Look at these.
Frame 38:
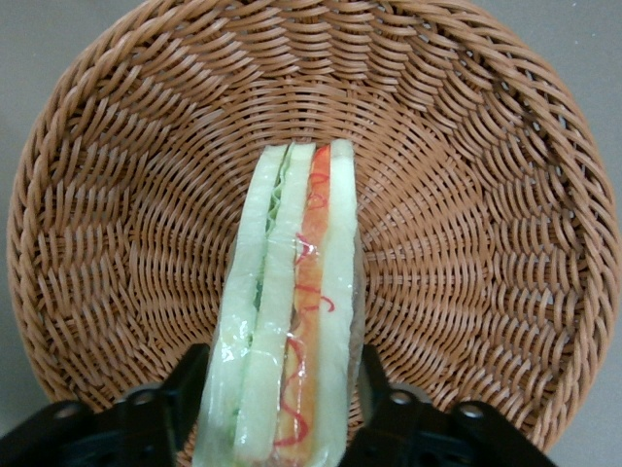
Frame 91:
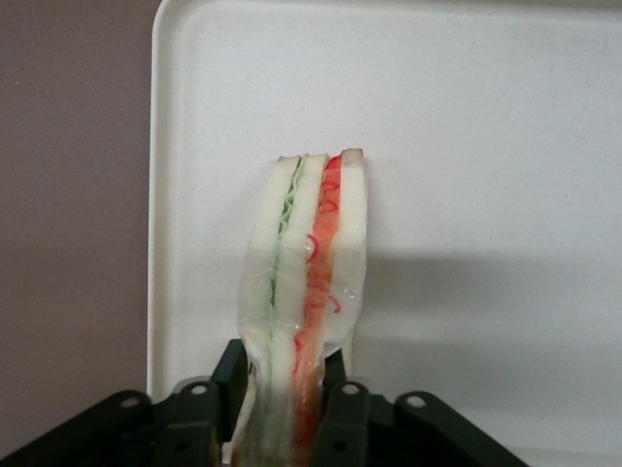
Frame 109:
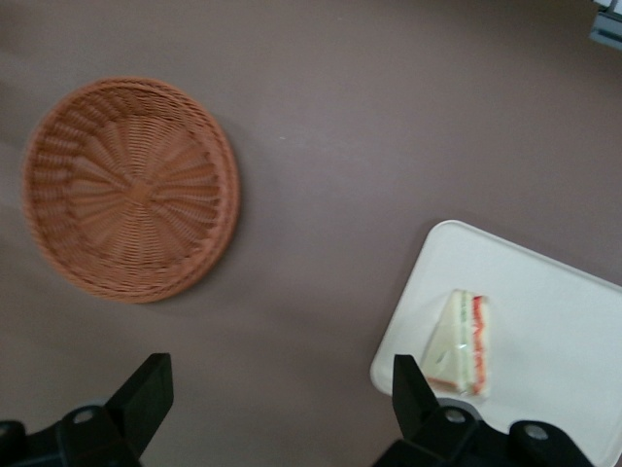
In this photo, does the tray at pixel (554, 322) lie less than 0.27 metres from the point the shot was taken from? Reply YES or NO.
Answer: NO
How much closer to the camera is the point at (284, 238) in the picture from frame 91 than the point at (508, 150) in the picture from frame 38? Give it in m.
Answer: 0.03 metres
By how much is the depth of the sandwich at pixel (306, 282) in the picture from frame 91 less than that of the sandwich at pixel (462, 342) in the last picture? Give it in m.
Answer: 0.37 metres
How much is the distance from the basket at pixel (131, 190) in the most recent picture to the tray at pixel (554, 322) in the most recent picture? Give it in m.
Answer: 0.63 metres
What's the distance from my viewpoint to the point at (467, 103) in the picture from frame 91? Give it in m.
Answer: 0.20 metres
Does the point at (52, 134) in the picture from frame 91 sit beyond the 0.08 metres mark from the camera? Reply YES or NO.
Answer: YES
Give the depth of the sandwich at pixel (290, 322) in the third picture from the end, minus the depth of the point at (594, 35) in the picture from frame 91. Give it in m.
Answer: -0.06 metres
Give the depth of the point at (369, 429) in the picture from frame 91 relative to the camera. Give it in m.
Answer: 0.10 metres
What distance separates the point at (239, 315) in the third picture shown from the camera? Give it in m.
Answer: 0.55 metres
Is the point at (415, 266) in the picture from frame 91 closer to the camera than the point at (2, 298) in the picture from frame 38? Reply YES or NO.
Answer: YES
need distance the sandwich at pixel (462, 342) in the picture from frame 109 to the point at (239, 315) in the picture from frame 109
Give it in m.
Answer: 0.31 metres
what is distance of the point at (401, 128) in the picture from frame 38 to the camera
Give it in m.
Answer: 0.20 metres
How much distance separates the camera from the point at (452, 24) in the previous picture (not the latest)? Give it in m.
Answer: 0.19 metres
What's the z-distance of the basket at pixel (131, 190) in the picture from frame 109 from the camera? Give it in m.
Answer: 0.53 metres
